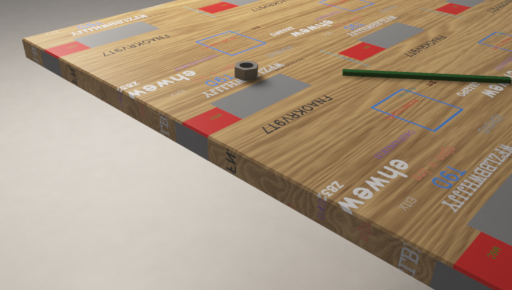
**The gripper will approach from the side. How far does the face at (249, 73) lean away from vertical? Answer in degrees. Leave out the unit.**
0

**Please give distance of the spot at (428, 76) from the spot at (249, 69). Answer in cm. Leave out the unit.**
21.2

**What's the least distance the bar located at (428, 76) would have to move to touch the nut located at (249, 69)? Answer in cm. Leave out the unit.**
10.1

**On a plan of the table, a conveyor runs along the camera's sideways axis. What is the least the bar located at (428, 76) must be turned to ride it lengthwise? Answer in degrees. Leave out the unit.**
5

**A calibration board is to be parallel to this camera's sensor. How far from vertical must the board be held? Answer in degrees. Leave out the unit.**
32

